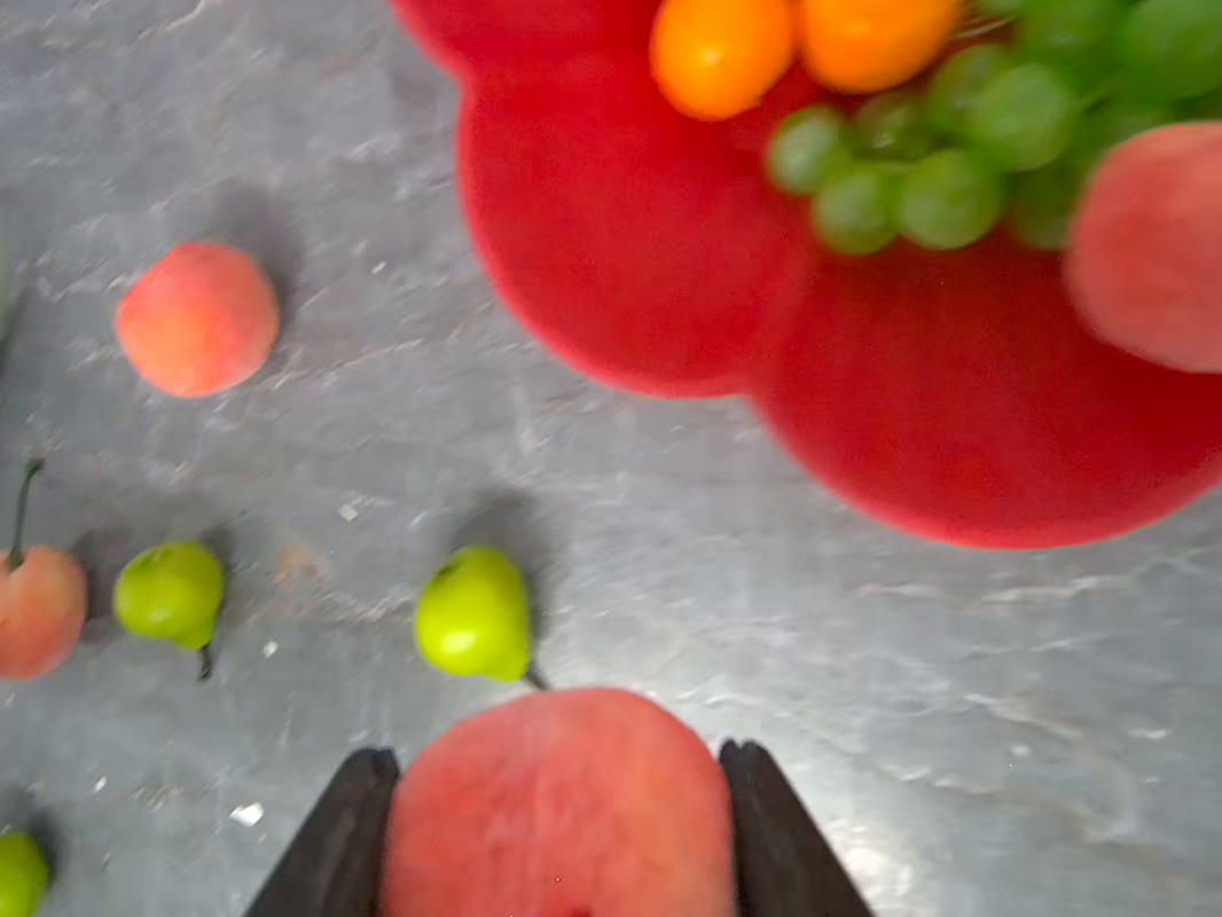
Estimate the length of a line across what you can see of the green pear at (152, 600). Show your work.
Physical size ≈ 3.1 cm
Opposite edges: (114, 594), (218, 613)
Size in the image = √((218 − 114)² + (613 − 594)²) = 106 px
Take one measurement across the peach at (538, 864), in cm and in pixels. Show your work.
Physical size ≈ 3.4 cm
Opposite edges: (384, 864), (733, 864)
Size in the image = 733 − 384 = 349 px
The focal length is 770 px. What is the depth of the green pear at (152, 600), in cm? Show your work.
Distance from the camera = focal length × physical size ÷ size in the image = 770 × 3.1 ÷ 106 = 22.5 cm
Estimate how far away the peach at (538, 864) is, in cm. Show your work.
Distance from the camera = focal length × physical size ÷ size in the image = 770 × 3.4 ÷ 349 = 7.5 cm
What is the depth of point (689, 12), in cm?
17.3
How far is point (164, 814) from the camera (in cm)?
26.9
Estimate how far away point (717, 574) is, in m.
0.206
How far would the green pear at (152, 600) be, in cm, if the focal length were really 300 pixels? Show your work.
Distance from the camera = focal length × physical size ÷ size in the image = 300 × 3.1 ÷ 106 = 8.8 cm
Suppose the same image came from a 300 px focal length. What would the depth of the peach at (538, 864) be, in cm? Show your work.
Distance from the camera = focal length × physical size ÷ size in the image = 300 × 3.4 ÷ 349 = 2.9 cm
